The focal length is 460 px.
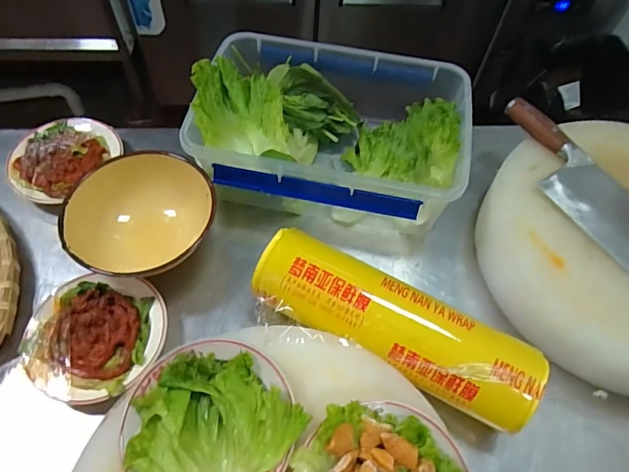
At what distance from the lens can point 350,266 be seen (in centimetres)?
49.5

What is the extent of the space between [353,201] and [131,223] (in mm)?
268

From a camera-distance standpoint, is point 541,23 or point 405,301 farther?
point 541,23

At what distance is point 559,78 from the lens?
1212 millimetres

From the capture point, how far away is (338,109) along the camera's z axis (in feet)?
2.104

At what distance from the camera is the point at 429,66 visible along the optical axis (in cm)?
61.5

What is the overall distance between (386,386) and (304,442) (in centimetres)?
9.8

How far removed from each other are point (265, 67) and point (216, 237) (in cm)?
25.1

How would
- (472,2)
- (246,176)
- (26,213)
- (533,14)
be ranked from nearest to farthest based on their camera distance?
(246,176) → (26,213) → (533,14) → (472,2)

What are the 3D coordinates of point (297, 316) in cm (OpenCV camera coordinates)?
(-1.8, 8.5, 48.3)

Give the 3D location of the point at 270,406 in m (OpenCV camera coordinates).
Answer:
(-0.039, 0.153, 0.410)

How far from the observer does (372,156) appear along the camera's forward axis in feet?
2.034

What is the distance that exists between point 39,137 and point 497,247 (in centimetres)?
60.9

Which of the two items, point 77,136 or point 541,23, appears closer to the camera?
point 77,136

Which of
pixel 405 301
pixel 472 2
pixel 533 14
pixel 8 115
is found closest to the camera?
pixel 405 301

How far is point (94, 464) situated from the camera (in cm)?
40.5

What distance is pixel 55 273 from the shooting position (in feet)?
1.840

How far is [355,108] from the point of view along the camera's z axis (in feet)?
2.193

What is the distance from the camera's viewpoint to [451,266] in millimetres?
598

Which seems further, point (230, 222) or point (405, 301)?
point (230, 222)

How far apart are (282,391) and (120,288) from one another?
245 millimetres

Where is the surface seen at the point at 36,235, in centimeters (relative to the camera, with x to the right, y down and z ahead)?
(-35.6, -0.1, 58.4)

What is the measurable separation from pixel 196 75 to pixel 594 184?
49.3cm
